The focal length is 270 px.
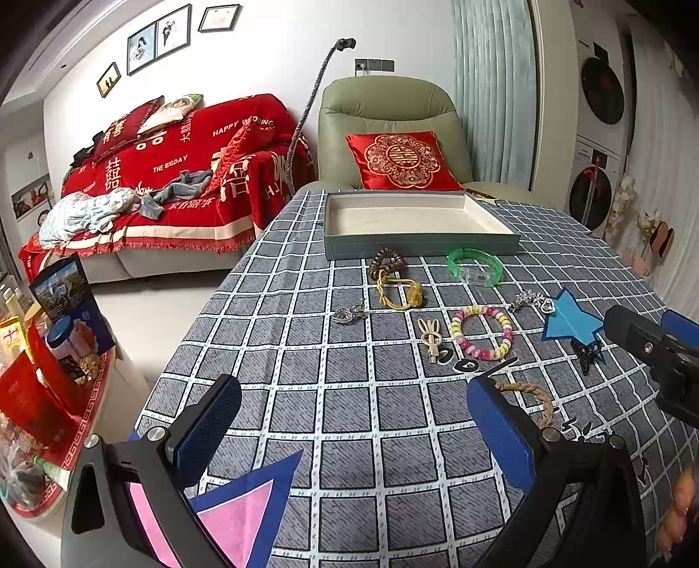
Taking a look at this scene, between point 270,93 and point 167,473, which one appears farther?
point 270,93

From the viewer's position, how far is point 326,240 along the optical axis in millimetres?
331

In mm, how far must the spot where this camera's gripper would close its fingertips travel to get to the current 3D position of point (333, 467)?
74

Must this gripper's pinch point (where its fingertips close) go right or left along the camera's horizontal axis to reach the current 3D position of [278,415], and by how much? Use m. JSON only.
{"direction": "left", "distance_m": 0.054}

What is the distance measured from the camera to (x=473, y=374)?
0.652ft

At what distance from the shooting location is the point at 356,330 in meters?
0.25

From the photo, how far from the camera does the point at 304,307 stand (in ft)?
0.91

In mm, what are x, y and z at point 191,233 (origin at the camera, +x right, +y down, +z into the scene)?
(-688, -280, 976)

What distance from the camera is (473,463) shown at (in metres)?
0.14

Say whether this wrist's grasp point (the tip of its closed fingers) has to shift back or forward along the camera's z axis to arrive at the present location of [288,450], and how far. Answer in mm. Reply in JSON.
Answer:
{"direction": "forward", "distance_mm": 26}

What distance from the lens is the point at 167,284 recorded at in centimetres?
132.4

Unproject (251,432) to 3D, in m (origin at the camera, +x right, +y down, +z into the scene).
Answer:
(-0.072, 0.095, 0.166)

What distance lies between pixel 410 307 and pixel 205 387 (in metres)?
0.21

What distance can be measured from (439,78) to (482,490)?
6.739ft

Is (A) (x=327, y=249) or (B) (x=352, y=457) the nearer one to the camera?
(B) (x=352, y=457)

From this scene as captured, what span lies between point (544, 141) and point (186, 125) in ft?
6.65

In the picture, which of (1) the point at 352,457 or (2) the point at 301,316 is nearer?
(1) the point at 352,457

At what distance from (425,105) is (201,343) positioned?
1.44 metres

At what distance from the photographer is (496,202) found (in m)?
0.58

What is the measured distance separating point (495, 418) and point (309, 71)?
196.4cm

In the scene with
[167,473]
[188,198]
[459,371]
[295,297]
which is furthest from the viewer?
[188,198]

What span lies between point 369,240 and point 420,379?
0.633 ft

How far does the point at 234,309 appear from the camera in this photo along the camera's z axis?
10.94 inches

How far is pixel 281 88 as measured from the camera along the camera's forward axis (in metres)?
1.33

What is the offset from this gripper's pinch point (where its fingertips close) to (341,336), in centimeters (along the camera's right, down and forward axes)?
(-1.0, -0.1, 11.2)

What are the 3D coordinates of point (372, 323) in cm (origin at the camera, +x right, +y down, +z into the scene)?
(1.9, 2.3, 25.4)

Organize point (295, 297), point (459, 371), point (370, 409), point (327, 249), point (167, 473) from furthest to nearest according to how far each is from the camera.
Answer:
1. point (327, 249)
2. point (295, 297)
3. point (459, 371)
4. point (370, 409)
5. point (167, 473)
